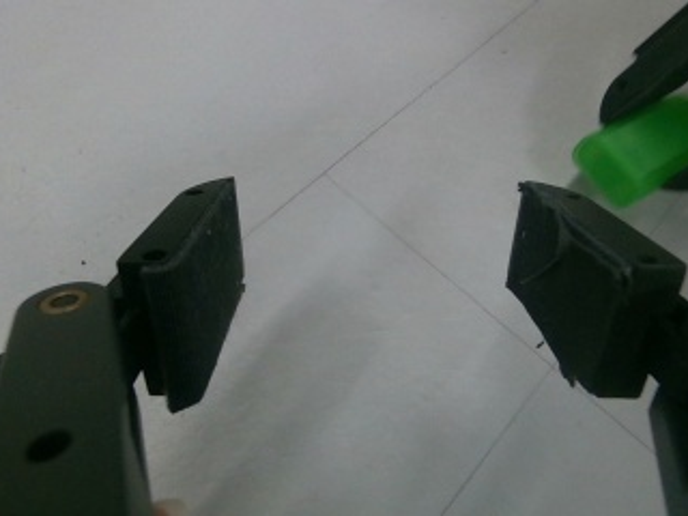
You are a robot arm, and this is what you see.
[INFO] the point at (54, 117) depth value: 16 cm
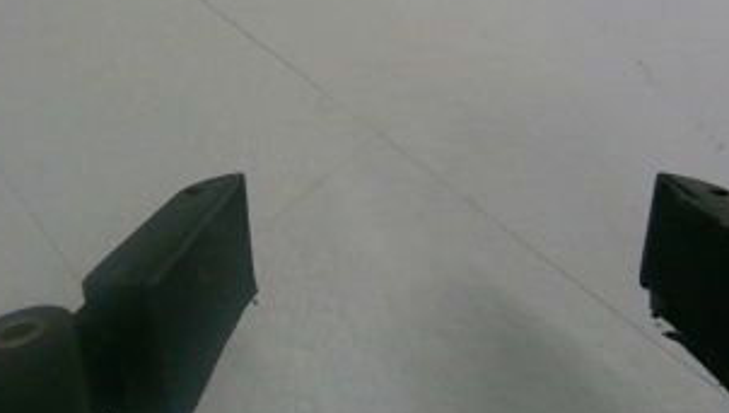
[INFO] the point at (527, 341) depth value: 13 cm
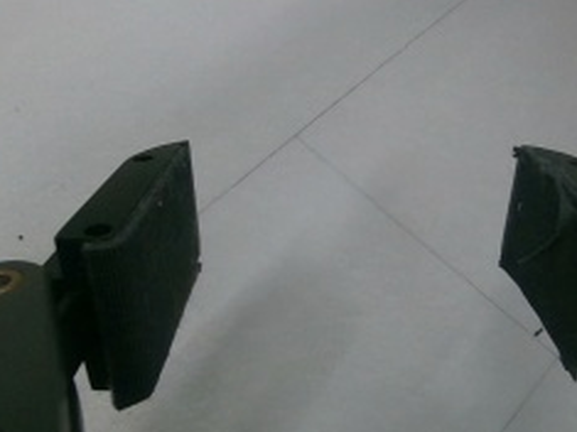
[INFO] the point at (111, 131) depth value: 16 cm
